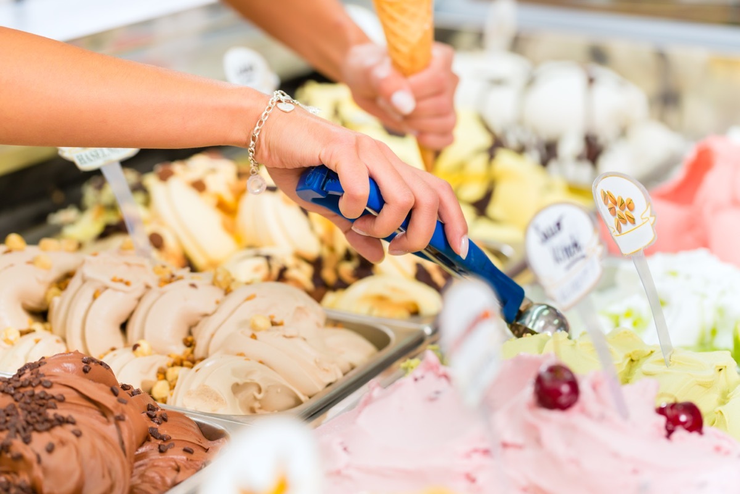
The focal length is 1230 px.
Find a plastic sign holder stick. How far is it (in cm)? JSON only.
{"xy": [572, 274], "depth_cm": 62.7}
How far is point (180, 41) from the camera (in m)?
1.19
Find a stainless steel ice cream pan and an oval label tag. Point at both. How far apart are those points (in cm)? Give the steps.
Stainless steel ice cream pan: pixel (341, 389), depth ≈ 81.4 cm
Oval label tag: pixel (472, 338), depth ≈ 55.4 cm
Difference across the image ≈ 8.4 cm
Depth difference = 81.4 − 55.4 = 26.0 cm
Straight-line distance = √(difference across the image² + depth difference²) = √(8.4² + 26.0²) = 27.3 cm
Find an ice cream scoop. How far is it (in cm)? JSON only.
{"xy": [444, 256], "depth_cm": 74.8}
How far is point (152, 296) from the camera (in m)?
0.85
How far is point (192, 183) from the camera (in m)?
1.07
